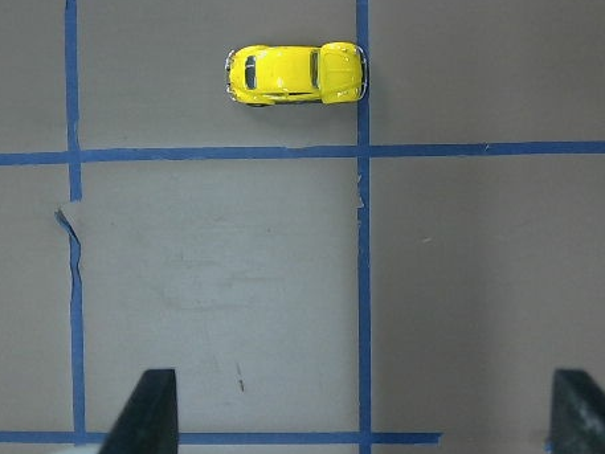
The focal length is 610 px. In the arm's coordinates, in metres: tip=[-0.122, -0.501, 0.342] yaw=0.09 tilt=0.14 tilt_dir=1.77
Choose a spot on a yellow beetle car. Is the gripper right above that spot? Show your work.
Yellow beetle car: at (265, 76)
Where the gripper would land: (338, 243)
Error right in the picture: about -0.052 m
Error up in the picture: about 0.132 m
Picture right, in the arm's axes = (cos(yaw), sin(yaw)) = (cos(0.09), sin(0.09)) = (0.996, 0.090)
Picture up, in the arm's axes = (-sin(yaw), cos(yaw)) = (-0.090, 0.996)
Move = error right * picture right + error up * picture up = -0.052 * (0.996, 0.090) + 0.132 * (-0.090, 0.996) = (-0.064, 0.127) m
New position = tip + move = (-0.122, -0.501) + (-0.064, 0.127) = (-0.186, -0.374) m
Distance to move = sqrt((-0.064)^2 + 0.127^2) = 0.142 m
Lined up (within 0.02 m)? 0.142 >= 0.02, so no
